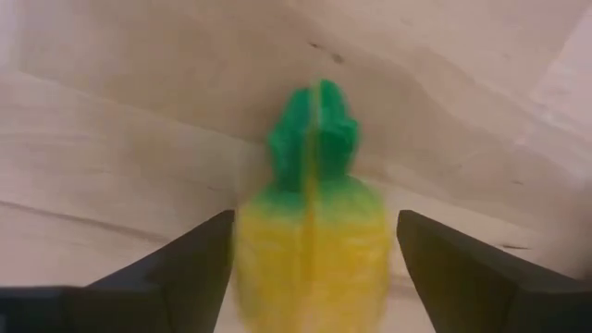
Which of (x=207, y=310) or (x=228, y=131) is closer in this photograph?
(x=207, y=310)

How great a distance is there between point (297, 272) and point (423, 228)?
1.57 inches

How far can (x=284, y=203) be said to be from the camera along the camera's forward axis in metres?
0.09

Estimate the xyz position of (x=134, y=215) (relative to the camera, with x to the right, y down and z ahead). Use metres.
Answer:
(-0.059, 0.018, 0.111)

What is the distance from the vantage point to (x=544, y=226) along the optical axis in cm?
14.0

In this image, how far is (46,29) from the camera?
8.2 centimetres

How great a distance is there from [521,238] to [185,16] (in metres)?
0.17

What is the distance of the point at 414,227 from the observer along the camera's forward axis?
9.4 centimetres

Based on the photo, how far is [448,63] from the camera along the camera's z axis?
100 mm

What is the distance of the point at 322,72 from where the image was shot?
9.6cm

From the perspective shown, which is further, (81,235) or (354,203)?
(81,235)

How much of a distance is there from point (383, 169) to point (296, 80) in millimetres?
48

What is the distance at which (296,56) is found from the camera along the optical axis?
0.09 m

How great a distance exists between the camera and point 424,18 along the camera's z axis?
93 mm

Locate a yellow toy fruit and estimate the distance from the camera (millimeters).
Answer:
(313, 242), 85 millimeters

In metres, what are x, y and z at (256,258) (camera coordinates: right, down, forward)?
(-0.011, 0.027, 0.089)

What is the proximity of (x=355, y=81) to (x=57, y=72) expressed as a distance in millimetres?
90

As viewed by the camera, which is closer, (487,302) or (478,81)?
(487,302)
